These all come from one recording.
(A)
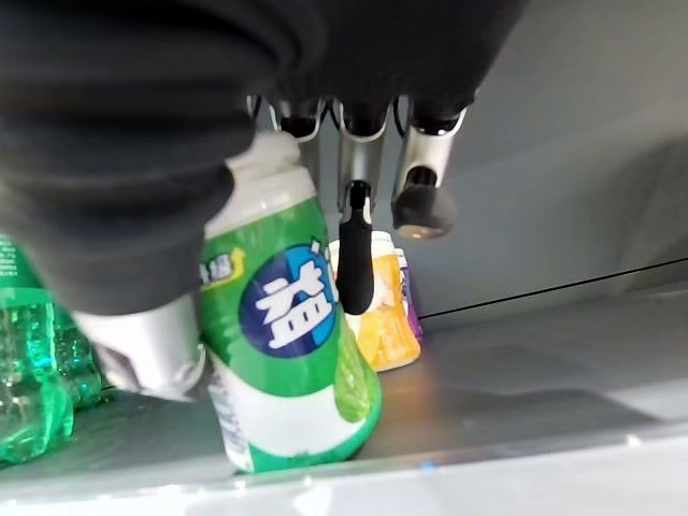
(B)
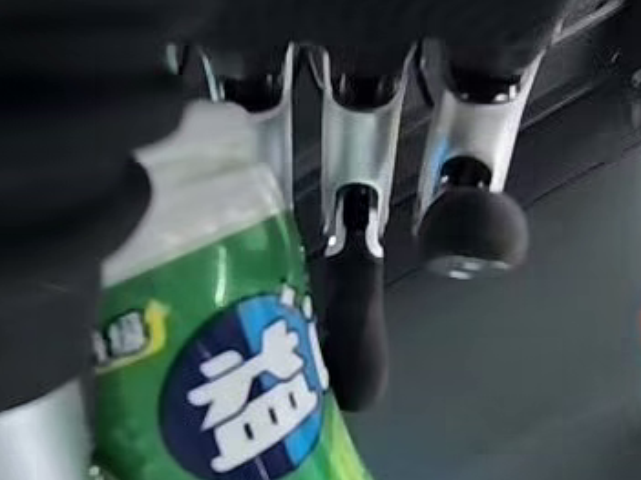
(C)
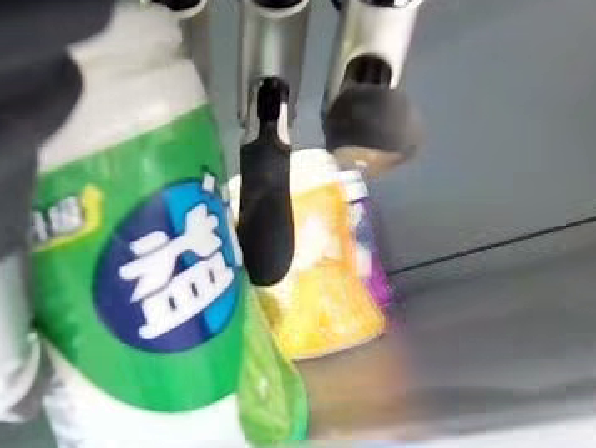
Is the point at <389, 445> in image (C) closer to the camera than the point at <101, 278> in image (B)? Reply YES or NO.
NO

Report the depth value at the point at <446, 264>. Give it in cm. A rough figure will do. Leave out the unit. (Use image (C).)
38

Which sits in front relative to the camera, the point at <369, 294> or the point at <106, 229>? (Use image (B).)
point at <106, 229>

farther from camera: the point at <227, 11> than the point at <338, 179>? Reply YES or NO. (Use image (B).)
NO

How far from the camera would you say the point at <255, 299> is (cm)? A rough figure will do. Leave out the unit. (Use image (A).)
8

